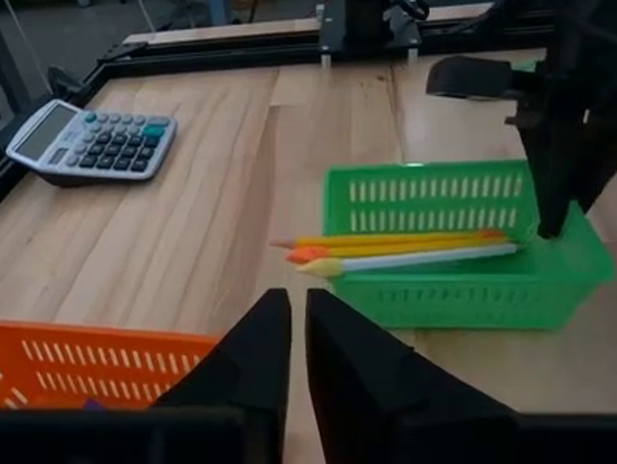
How far ahead of the fingertips, in the direction they point, is the green bin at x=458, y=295?
Answer: approx. 146 mm
How far ahead of the fingertips, in the direction they point, is the pencils?
Answer: approx. 193 mm
Can you see if the pencils is left of the fingertips? Return a boolean.
Answer: false
Determine the left-right offset of the green bin from the fingertips.
Answer: 97 mm right
